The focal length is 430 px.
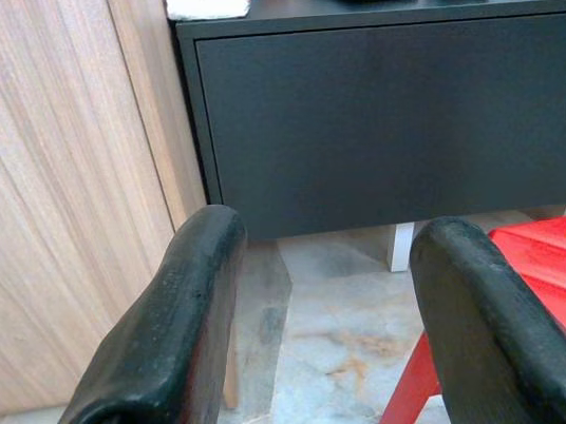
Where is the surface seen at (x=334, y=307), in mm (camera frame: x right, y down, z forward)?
(107, 202, 909)

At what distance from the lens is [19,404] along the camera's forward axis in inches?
25.76

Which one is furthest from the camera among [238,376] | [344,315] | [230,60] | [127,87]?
[344,315]

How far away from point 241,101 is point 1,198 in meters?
0.303

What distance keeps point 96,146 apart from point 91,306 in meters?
0.233

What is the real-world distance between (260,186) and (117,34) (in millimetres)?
342

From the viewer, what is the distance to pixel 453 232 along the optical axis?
9.1 centimetres

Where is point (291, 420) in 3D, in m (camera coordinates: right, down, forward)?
(0.014, 0.350, 0.715)

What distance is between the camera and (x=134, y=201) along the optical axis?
0.458 m

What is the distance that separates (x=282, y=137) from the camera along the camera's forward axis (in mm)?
627

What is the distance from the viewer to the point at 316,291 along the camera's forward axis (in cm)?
94.9

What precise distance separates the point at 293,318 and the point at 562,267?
61.9cm

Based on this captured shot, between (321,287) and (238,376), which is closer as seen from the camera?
(238,376)

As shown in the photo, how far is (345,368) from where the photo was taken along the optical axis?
30.97 inches

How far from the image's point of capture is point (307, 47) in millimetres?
557

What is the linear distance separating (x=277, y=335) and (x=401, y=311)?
0.865 feet

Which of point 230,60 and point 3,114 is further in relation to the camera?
point 230,60

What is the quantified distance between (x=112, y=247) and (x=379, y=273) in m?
0.647

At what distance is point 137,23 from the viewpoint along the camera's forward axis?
1.272 ft

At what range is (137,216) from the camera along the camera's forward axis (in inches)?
18.52

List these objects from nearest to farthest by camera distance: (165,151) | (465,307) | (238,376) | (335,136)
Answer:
(465,307)
(165,151)
(335,136)
(238,376)

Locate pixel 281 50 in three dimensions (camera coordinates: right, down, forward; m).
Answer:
(-0.003, -0.208, 0.554)
